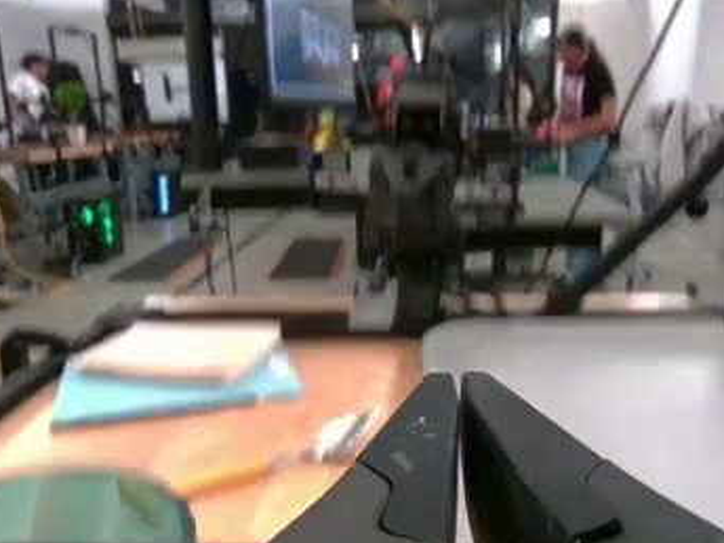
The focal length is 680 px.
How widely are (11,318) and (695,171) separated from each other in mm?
3890

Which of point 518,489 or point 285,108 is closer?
point 518,489

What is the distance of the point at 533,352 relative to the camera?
696mm

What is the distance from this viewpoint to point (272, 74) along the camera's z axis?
1.164 meters

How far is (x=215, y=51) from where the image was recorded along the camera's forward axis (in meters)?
1.256

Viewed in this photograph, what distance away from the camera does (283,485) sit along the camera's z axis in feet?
1.580

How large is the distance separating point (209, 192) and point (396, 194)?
653 millimetres

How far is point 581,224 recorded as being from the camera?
1106mm

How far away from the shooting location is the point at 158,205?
19.976ft

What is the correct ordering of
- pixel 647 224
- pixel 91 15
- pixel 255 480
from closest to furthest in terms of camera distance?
pixel 255 480
pixel 647 224
pixel 91 15

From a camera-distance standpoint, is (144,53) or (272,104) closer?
(272,104)

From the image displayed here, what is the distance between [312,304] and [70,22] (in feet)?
18.838

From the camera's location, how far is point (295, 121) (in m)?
1.278

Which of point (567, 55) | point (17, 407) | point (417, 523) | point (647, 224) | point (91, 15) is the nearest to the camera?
point (417, 523)

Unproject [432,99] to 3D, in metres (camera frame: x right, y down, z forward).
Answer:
(0.068, -0.162, 0.650)

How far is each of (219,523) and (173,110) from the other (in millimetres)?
6120

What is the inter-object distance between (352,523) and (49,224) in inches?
210.22

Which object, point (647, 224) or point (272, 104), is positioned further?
point (272, 104)

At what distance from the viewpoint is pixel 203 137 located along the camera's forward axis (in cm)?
123.9

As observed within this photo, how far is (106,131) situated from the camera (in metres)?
5.430

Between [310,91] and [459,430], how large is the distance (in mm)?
1305

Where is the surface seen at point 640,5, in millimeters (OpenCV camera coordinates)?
(2043, -1945, 4942)

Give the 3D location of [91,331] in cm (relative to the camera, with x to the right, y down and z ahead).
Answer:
(-30.4, 6.8, 78.0)
